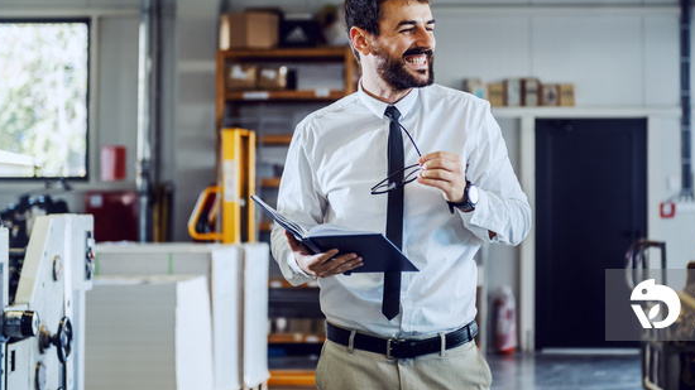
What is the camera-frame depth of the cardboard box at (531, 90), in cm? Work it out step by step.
Opposite edges: (530, 77), (530, 106)
True span across the view ≈ 26.1 cm
Span in pixels = 106 − 77 = 29 px
Focal length ≈ 960 px
Depth = focal length × true span / span in pixels = 960 × 26.1 / 29 = 864.0 cm
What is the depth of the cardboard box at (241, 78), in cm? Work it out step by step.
Opposite edges: (225, 76), (257, 76)
True span across the view ≈ 26.5 cm
Span in pixels = 257 − 225 = 32 px
Depth = focal length × true span / span in pixels = 960 × 26.5 / 32 = 795.0 cm
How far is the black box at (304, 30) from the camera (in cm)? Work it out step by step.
Opposite edges: (279, 30), (322, 30)
True span across the view ≈ 36.5 cm
Span in pixels = 322 − 279 = 43 px
Depth = focal length × true span / span in pixels = 960 × 36.5 / 43 = 814.9 cm
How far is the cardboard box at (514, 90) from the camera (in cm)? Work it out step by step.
Opposite edges: (512, 78), (513, 106)
True span across the view ≈ 25.2 cm
Span in pixels = √((513 − 512)² + (106 − 78)²) = 28 px
Depth = focal length × true span / span in pixels = 960 × 25.2 / 28 = 864.0 cm
